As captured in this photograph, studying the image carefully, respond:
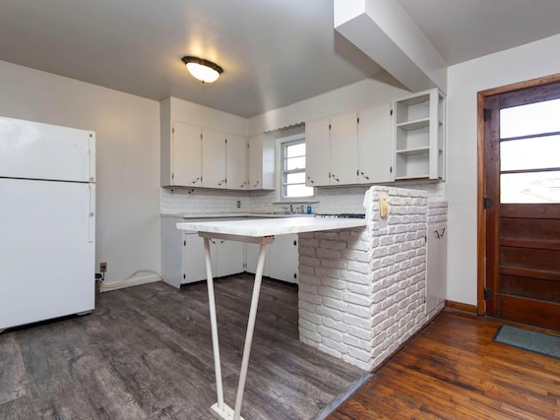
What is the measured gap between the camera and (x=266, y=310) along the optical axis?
291 cm

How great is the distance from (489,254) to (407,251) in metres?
1.09

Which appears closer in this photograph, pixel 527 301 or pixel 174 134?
pixel 527 301

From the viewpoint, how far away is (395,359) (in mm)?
2025

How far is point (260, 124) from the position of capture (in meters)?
4.61

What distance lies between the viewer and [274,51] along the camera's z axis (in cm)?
272

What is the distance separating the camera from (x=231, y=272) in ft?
14.0

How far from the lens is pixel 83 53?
2.76 m

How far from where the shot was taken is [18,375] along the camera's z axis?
1814 mm

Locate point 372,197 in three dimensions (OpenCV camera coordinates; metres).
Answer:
(0.59, -0.08, 1.89)

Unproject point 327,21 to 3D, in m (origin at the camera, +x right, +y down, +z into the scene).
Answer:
(0.36, -1.45, 2.26)

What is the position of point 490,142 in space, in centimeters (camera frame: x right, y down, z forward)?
(197, -64, 277)

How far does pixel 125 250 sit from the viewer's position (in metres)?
3.73

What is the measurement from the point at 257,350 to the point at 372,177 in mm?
2133

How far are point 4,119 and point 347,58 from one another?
117 inches

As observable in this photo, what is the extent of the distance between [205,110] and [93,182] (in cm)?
200

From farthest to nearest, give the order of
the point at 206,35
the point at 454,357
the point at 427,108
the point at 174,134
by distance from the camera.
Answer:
the point at 174,134, the point at 427,108, the point at 206,35, the point at 454,357

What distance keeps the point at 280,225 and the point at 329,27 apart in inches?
72.8

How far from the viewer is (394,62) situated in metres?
2.36

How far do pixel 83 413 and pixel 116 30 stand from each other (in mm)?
2663

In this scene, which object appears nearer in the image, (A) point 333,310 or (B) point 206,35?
(A) point 333,310

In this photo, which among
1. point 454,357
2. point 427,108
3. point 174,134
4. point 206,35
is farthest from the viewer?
point 174,134
